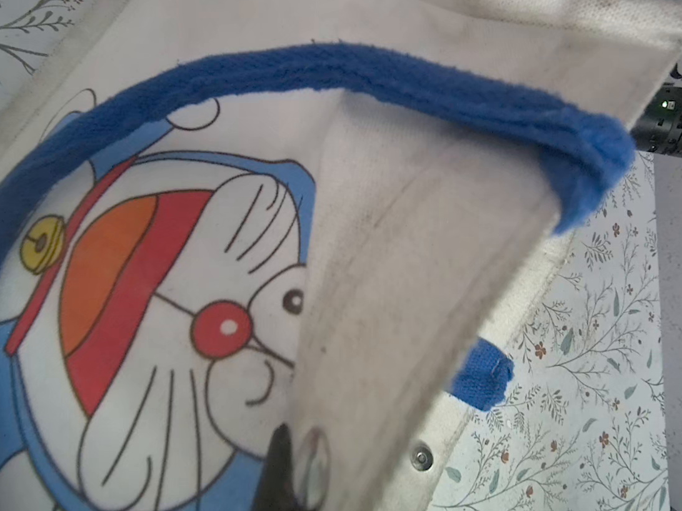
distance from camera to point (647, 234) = 617 millimetres
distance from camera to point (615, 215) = 578 millimetres
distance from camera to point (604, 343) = 572 millimetres
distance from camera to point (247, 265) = 128 millimetres
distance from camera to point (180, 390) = 116 millimetres
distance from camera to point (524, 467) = 505 millimetres
